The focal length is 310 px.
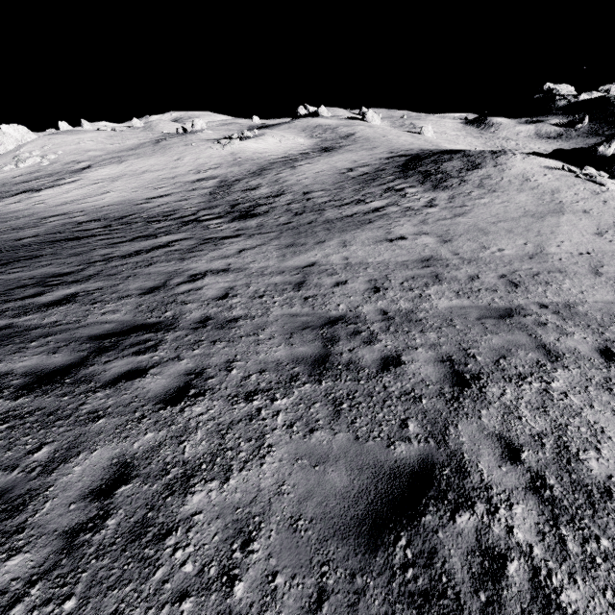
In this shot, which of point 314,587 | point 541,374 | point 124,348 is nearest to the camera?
point 314,587

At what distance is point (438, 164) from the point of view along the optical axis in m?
25.2

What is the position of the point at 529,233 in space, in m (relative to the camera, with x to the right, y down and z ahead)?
(9.34, -3.09, 12.91)

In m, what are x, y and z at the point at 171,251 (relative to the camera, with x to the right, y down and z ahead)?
(-5.38, -2.22, 12.16)

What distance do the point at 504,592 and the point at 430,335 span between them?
4302 millimetres

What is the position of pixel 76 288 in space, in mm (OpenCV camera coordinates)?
(-6470, -525, 8609)

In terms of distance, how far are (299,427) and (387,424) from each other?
1.09 m

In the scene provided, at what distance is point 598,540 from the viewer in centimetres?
259

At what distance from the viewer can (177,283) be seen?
8.95 m

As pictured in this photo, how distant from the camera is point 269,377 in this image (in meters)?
4.74

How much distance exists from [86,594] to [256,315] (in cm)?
534

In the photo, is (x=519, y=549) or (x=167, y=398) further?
(x=167, y=398)

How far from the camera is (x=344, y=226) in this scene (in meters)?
14.6

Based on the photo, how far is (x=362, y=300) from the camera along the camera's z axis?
7.92 m

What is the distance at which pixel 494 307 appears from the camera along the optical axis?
7.63 meters

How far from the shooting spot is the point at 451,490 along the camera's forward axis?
2938 millimetres

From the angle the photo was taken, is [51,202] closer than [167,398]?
No

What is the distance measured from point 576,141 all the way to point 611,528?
102 meters

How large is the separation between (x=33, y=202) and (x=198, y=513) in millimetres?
32392

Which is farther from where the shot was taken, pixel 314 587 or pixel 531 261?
pixel 531 261

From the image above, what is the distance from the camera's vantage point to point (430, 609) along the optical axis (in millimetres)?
2100

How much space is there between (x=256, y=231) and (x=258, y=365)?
11.1 m

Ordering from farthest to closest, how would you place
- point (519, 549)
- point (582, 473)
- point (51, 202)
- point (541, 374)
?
1. point (51, 202)
2. point (541, 374)
3. point (582, 473)
4. point (519, 549)
